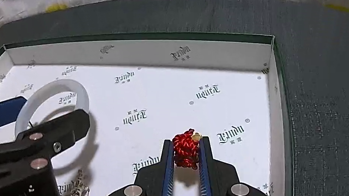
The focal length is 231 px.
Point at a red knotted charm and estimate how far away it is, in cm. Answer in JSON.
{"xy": [185, 147], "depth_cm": 11.8}
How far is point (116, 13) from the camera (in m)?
0.34
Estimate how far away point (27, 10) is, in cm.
47.0
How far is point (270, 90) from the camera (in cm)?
16.5
